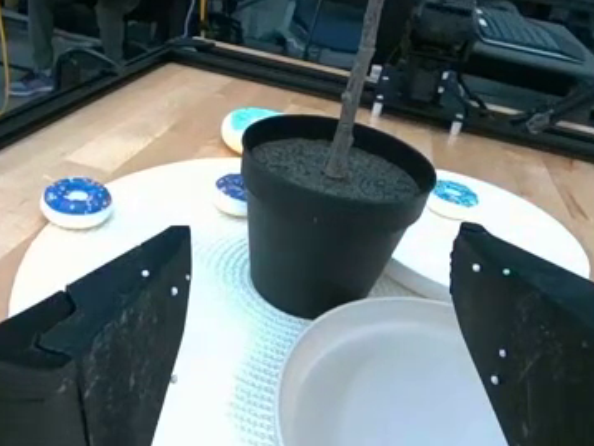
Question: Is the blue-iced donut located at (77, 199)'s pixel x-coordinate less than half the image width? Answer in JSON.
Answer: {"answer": "yes"}

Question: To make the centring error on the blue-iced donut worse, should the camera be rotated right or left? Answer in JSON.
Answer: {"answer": "right"}

